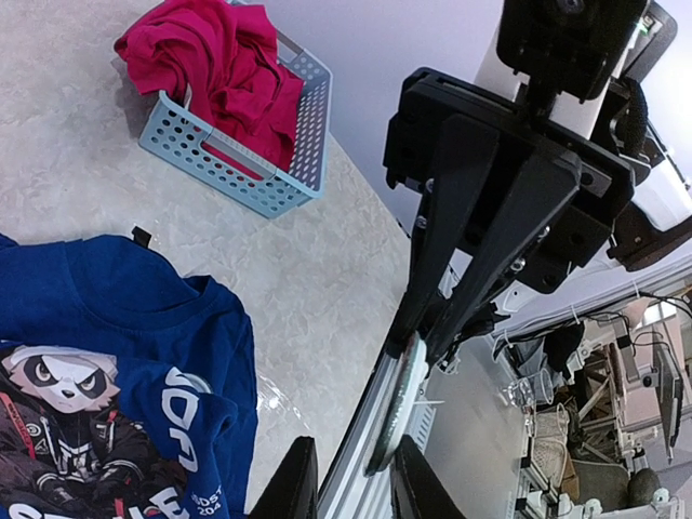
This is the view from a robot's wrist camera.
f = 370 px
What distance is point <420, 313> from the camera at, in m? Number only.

0.100

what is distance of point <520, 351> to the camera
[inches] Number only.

34.5

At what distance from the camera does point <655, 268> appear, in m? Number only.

0.589

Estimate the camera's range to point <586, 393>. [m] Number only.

3.311

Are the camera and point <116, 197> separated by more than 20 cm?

Yes

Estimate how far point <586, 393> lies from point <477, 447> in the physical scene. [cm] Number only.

375.6

